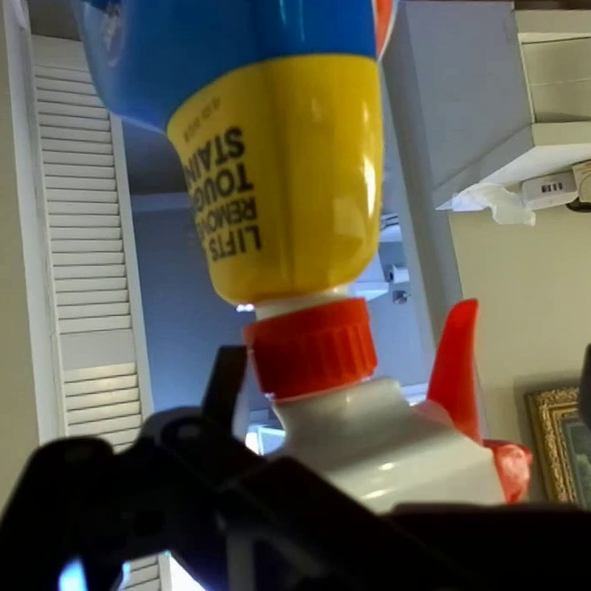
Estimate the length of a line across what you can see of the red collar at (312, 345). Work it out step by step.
Actual size ≈ 2.4 cm
Opposite edges: (303, 310), (324, 391)
Size in pixels = √((324 - 303)² + (391 - 310)²) = 84 px
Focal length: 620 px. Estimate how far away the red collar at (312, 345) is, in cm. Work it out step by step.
Depth = focal length · actual size / size in pixels = 620 · 2.4 / 84 = 17.7 cm
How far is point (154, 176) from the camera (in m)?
2.436
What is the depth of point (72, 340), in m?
1.442
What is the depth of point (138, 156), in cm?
227.7
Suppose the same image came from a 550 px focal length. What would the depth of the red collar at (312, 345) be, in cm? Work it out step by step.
Depth = focal length · actual size / size in pixels = 550 · 2.4 / 84 = 15.7 cm
